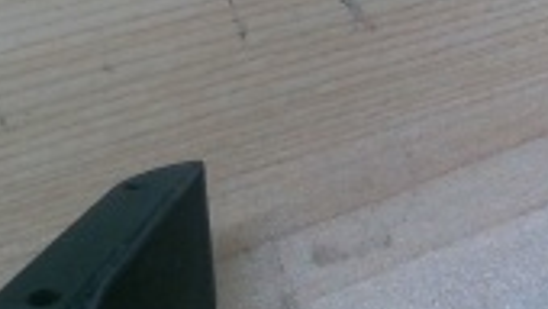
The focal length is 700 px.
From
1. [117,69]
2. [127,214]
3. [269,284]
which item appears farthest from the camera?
[117,69]

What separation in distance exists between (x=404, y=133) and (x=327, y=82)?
1.7cm

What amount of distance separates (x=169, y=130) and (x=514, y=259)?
0.061 m

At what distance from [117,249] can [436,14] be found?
0.258ft

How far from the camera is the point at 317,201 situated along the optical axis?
4.43 inches

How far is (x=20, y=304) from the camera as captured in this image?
6.6 centimetres

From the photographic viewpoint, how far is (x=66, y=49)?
0.134m

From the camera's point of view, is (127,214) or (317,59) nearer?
(127,214)

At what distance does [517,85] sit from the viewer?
11.7 centimetres

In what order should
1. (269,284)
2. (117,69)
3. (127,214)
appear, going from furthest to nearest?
(117,69) → (269,284) → (127,214)

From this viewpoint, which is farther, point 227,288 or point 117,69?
point 117,69

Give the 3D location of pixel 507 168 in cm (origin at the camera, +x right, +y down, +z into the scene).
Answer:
(3.8, 0.2, 11.0)

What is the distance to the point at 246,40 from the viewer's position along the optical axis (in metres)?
0.130

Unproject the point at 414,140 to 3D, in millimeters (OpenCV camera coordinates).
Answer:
(24, -2, 115)

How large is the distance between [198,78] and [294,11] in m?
0.022

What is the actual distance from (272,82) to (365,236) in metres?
0.033

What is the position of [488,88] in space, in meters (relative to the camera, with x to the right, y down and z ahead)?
(0.037, -0.012, 0.118)

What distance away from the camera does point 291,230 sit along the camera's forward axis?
111 mm

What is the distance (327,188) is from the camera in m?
0.113

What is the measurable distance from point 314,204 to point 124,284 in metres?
0.047

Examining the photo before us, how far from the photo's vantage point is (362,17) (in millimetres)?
129

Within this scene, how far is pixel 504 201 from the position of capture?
0.108 meters
